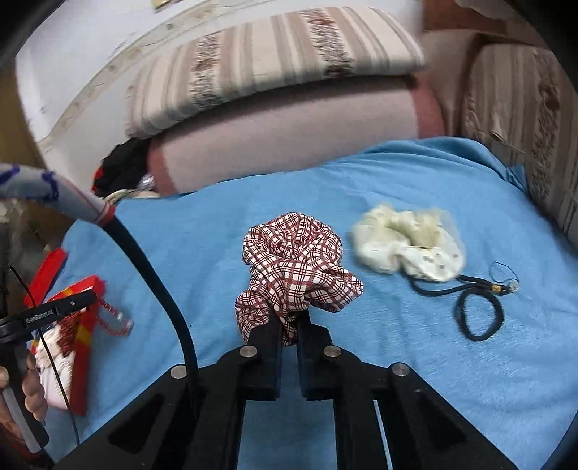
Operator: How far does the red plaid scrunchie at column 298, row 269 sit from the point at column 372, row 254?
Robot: roughly 14 centimetres
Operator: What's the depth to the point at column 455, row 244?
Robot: roughly 20 centimetres
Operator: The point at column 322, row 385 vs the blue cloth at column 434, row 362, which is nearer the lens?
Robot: the point at column 322, row 385
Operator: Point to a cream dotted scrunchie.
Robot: column 408, row 242
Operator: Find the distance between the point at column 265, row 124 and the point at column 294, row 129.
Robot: roughly 7 centimetres
